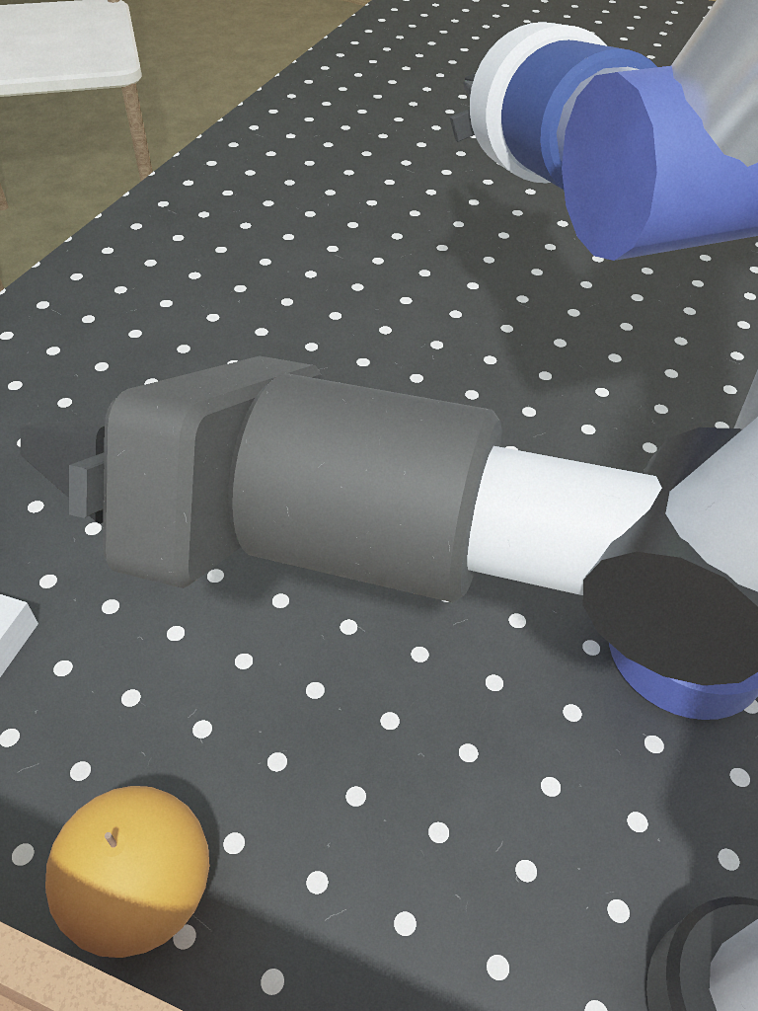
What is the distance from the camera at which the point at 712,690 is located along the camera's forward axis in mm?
396

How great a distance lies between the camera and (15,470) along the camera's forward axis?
0.52 meters

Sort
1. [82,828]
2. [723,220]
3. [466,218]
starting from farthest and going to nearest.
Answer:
[466,218]
[82,828]
[723,220]

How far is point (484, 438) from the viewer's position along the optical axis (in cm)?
24.8

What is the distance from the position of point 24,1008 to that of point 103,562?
0.23 meters

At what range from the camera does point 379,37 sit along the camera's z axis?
1009mm

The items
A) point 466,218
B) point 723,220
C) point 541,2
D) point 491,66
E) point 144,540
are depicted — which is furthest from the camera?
point 541,2

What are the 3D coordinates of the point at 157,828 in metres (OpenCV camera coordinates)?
(-0.088, 0.128, 0.322)

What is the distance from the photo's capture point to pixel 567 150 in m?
0.32

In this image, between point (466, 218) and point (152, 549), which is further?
point (466, 218)

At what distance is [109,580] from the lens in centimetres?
46.7

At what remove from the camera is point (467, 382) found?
0.59 meters

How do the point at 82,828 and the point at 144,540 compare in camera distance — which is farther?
the point at 82,828

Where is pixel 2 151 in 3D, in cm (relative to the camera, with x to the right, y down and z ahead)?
(-107.3, -100.8, 231.2)

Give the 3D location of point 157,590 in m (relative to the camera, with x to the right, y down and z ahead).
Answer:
(-0.126, 0.049, 0.463)

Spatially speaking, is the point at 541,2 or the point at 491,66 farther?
the point at 541,2

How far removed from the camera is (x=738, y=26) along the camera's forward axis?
0.817ft

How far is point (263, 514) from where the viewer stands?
10.14 inches

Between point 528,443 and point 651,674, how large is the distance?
0.19 m

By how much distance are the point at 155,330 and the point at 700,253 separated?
1.535 feet

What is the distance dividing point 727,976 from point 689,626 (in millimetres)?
153

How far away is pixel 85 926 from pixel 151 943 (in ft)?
0.09

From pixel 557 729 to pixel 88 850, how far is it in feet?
0.75
